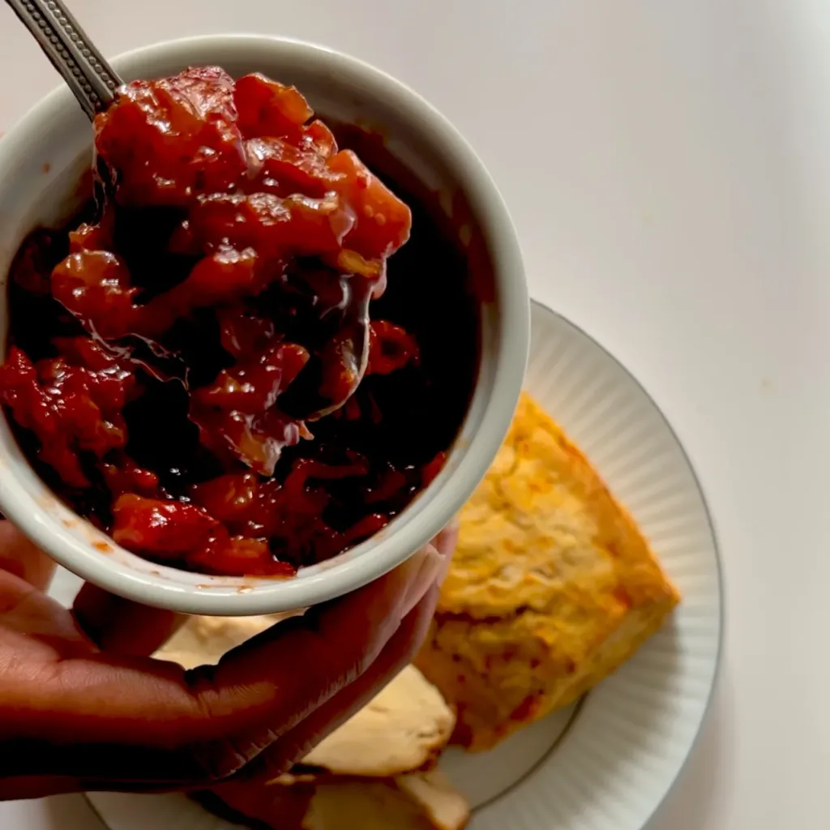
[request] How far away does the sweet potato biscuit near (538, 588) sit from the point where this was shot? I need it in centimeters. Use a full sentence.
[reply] The range from the camera to the sweet potato biscuit near (538, 588) is 32.0 cm.
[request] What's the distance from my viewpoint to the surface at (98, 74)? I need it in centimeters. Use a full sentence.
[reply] The surface at (98, 74) has a depth from the camera of 22.1 cm.
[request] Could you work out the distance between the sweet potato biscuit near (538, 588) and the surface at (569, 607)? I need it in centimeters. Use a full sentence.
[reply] A straight line from the sweet potato biscuit near (538, 588) to the surface at (569, 607) would be 0.9 cm long.
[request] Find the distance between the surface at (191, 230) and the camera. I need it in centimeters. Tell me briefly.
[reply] The depth of the surface at (191, 230) is 21.1 cm.
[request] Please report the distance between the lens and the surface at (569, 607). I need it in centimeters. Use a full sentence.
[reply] In this image, the depth of the surface at (569, 607) is roughly 32.0 cm.
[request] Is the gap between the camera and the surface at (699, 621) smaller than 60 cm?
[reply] yes
